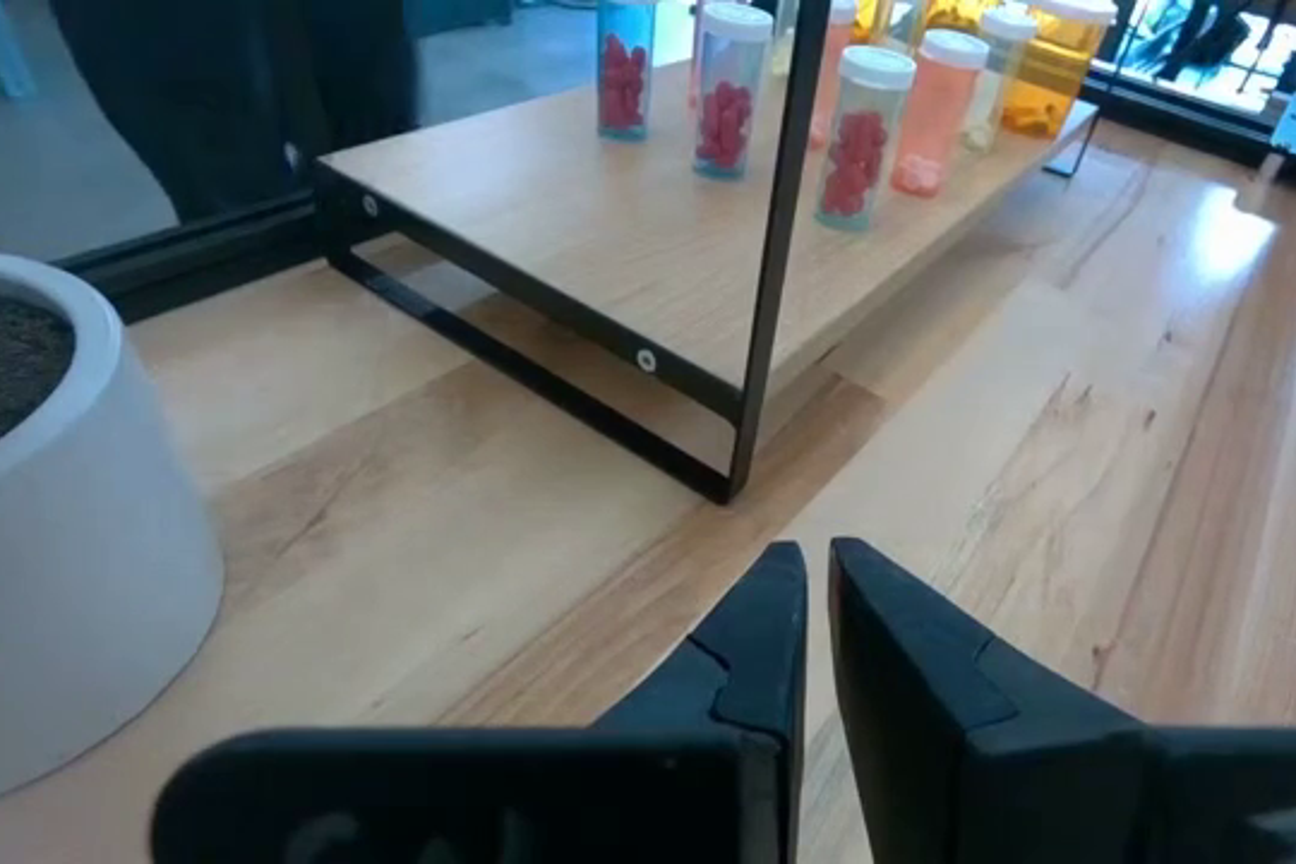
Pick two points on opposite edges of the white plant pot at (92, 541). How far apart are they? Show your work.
Real size ≈ 9.3 cm
Edge pixels: (94, 291), (94, 742)
Size in the image = 742 - 291 = 451 px
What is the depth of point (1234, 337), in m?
0.377
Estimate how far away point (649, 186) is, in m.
0.301
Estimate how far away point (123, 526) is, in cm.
15.0
